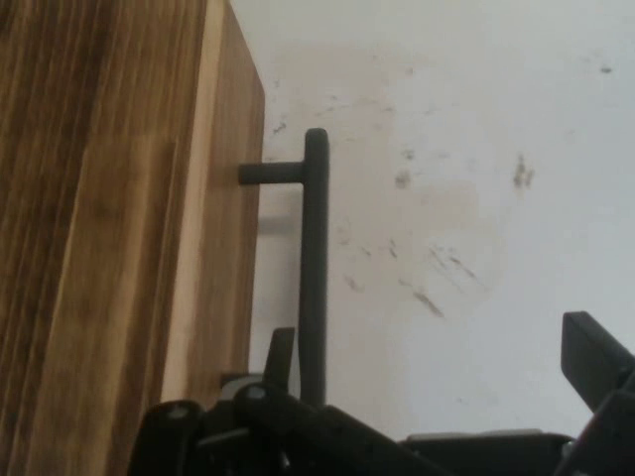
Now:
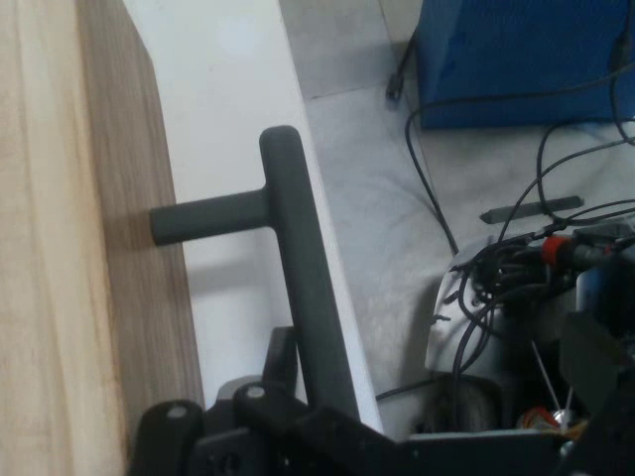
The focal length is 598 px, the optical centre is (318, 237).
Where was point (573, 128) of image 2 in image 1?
out of view
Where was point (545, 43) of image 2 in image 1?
out of view
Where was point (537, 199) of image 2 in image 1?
out of view
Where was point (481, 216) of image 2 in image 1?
out of view
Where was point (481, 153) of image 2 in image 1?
out of view
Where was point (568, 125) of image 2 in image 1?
out of view
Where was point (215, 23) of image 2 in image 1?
out of view
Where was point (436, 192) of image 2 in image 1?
out of view
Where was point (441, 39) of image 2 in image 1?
out of view
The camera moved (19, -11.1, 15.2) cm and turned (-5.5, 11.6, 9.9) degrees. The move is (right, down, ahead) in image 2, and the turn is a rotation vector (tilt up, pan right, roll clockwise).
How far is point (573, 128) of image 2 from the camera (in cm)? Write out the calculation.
In image 1: out of view, so can't triangulate
Depth ~ 88.9 cm
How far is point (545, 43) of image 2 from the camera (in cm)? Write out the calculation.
In image 1: out of view, so can't triangulate
Depth ~ 71.2 cm
